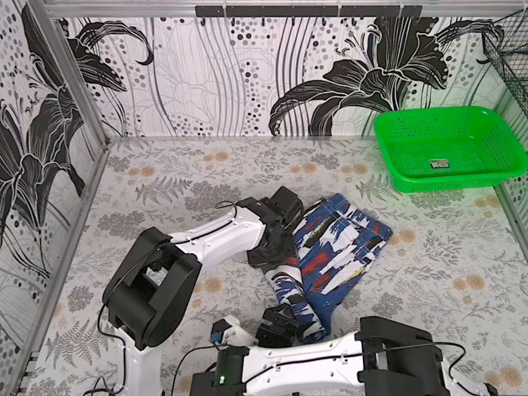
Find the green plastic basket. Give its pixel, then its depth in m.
(425, 149), 1.202 m
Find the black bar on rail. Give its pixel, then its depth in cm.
(215, 11), 93.1 cm
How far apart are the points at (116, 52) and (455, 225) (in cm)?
98.5
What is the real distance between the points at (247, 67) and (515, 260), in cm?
83.0
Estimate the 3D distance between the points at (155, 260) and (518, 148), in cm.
102.4
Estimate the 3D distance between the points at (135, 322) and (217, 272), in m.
0.468
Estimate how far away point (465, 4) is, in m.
0.948
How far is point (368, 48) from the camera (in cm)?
105.3
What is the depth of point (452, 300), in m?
0.910
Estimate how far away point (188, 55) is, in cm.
106.2
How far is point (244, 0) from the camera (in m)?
0.946
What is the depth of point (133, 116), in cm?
120.8
